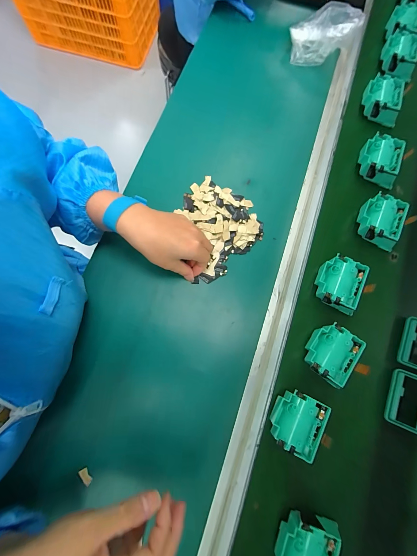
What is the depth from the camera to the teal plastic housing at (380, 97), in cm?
48.0
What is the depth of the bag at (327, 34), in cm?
48.9
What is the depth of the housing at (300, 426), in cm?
33.2
